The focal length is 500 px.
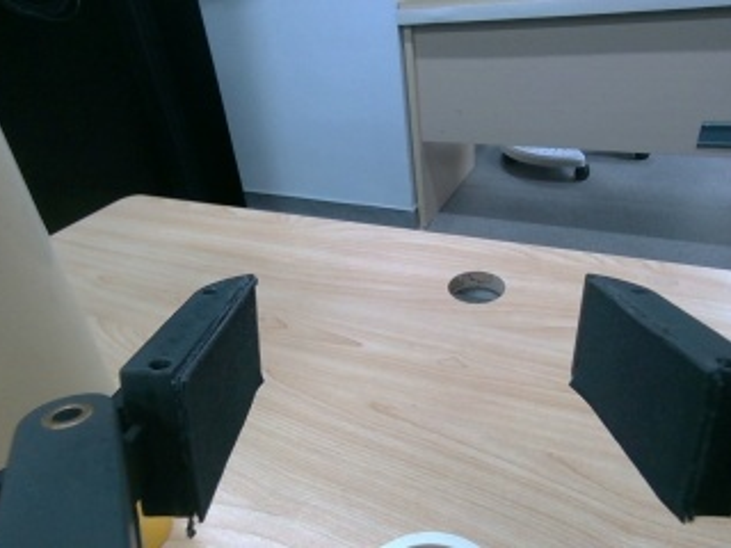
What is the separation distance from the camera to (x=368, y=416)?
1.081 ft

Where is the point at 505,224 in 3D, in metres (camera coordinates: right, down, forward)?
(0.484, -0.169, 1.698)

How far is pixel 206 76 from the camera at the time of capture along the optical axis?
1.558 meters

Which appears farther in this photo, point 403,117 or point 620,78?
point 403,117

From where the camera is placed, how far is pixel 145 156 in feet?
5.490

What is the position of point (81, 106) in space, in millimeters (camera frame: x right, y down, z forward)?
(-836, -494, 1470)

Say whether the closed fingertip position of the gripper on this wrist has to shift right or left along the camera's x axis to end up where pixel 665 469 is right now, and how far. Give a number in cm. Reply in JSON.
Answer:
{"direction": "right", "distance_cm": 3.4}

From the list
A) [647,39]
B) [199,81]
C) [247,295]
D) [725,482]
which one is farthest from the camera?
[199,81]

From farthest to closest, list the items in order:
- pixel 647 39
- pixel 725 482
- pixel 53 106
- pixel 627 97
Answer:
1. pixel 53 106
2. pixel 627 97
3. pixel 647 39
4. pixel 725 482

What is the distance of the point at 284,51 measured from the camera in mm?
1617

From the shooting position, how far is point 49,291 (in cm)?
18.6

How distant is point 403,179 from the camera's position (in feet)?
5.508

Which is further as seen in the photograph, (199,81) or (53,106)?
(199,81)

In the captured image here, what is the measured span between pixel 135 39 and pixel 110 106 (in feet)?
0.719

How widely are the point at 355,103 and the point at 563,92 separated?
636 mm

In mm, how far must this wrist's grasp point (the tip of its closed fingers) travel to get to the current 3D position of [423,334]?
284

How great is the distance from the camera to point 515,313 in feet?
1.306

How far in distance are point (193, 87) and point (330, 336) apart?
4.711ft

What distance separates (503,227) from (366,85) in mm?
648

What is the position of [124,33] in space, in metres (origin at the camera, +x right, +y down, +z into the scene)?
(-0.709, -0.710, 1.466)

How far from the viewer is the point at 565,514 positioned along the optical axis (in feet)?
0.843

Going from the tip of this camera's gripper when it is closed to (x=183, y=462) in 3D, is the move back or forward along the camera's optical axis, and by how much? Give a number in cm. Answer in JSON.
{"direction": "back", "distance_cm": 4.4}

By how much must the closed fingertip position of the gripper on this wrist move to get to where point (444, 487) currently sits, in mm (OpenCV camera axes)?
(34, 115, 167)

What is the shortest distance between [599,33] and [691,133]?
342 millimetres

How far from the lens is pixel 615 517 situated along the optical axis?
0.252 metres

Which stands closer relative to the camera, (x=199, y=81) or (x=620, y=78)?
(x=620, y=78)
